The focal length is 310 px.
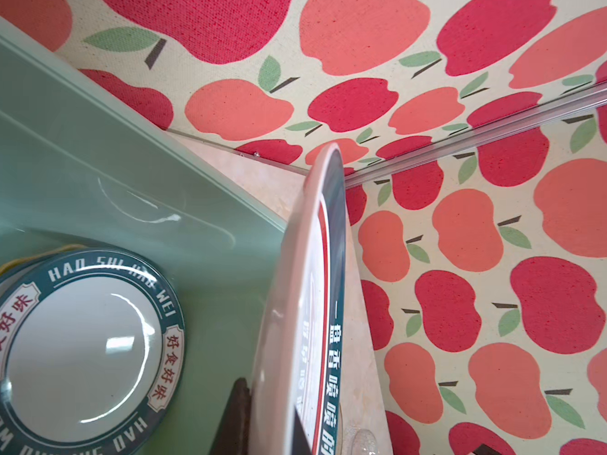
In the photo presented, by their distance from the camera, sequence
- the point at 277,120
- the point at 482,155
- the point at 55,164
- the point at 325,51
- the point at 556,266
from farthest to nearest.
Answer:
the point at 482,155 > the point at 556,266 > the point at 277,120 > the point at 325,51 > the point at 55,164

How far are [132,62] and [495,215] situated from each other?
79.9 cm

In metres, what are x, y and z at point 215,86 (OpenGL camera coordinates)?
(-0.116, 0.172, -0.381)

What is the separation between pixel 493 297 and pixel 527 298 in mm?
59

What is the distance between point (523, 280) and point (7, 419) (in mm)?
893

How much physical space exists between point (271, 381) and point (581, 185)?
2.824 feet

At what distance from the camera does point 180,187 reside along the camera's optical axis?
0.213m

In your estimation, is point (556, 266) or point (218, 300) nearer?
point (218, 300)

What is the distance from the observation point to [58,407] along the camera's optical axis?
237mm

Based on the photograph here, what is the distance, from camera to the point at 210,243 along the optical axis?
0.291 m

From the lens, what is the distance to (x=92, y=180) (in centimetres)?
20.0

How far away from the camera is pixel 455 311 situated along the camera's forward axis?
0.826 meters

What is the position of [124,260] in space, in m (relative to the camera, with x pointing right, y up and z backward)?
(-0.183, -0.031, -0.289)

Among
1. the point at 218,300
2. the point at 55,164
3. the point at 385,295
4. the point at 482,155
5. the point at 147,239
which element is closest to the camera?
the point at 55,164

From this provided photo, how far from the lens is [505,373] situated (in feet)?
2.546

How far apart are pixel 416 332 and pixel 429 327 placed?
35 mm

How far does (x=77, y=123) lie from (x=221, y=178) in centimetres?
9.4

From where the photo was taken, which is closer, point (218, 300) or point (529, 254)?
point (218, 300)

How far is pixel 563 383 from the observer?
728 mm

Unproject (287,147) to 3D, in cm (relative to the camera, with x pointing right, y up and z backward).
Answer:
(-3.9, 15.5, -63.1)

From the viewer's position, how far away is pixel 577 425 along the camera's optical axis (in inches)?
28.33

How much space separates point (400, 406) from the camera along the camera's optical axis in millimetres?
892

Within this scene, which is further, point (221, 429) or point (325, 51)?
point (325, 51)
